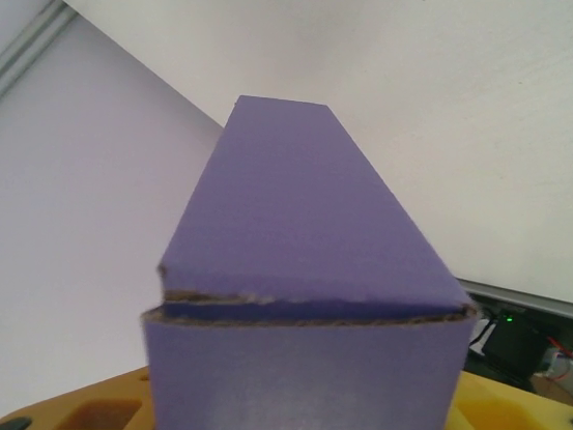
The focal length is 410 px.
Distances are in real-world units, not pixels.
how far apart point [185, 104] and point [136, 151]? 120 mm
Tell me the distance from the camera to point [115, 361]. 678 mm
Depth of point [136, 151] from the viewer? 699 mm
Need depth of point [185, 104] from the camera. 721 mm
